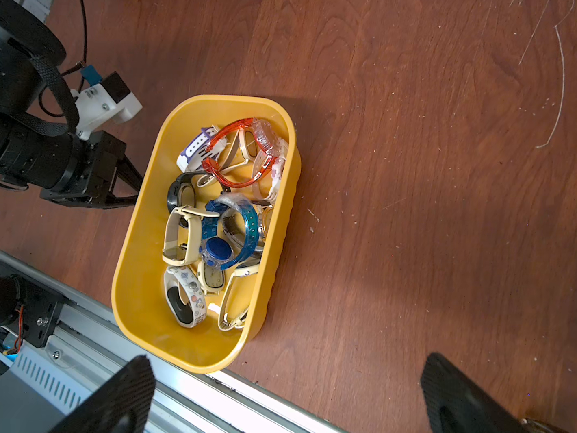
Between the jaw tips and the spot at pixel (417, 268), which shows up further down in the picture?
the jaw tips
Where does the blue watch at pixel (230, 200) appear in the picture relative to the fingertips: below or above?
above
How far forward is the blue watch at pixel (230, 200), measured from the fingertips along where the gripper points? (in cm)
19.0 centimetres
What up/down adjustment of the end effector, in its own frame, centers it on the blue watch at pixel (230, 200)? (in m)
0.022 metres down
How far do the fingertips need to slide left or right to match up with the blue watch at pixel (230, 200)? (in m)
0.061 metres to the left
